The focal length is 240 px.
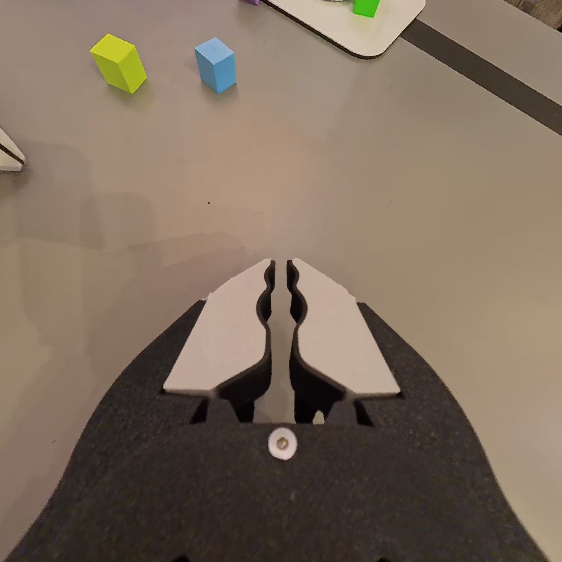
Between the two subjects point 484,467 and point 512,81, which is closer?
point 484,467

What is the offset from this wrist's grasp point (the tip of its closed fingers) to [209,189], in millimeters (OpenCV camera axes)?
(-61, -68, 57)

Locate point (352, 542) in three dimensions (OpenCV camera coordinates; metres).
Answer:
(0.011, 0.042, 0.038)

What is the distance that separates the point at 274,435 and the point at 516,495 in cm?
22.4

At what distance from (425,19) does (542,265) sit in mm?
331

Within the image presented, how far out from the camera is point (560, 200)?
0.238 m

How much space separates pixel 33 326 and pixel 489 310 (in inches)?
13.44

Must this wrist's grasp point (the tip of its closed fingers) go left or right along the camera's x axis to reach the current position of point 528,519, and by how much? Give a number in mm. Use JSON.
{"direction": "right", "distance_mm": 164}

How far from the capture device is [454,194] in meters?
0.226

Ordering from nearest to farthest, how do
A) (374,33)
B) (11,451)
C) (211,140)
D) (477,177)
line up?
(11,451) < (211,140) < (477,177) < (374,33)

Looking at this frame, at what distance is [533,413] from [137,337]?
295 mm

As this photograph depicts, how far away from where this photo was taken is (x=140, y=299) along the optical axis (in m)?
0.170

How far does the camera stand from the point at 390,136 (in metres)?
0.238

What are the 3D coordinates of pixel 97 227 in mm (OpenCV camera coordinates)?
(-141, -41, 181)

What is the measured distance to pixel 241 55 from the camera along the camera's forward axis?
247mm

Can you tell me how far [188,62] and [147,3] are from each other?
9.5 cm

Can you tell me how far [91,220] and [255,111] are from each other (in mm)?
175

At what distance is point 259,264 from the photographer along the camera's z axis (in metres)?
0.118

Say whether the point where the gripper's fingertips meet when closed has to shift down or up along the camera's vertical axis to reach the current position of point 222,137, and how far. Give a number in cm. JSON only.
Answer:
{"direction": "up", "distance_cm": 12.2}

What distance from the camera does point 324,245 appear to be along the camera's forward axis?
0.649 feet

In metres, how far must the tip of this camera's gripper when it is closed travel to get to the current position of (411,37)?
0.353

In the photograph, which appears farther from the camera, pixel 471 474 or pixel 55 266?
pixel 55 266

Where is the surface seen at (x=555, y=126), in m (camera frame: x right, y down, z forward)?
(0.312, -0.175, 0.268)

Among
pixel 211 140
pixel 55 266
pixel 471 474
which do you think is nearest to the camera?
pixel 471 474

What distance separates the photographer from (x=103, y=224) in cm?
18.2

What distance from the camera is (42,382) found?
0.149 meters

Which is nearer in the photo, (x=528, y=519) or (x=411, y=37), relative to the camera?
(x=528, y=519)
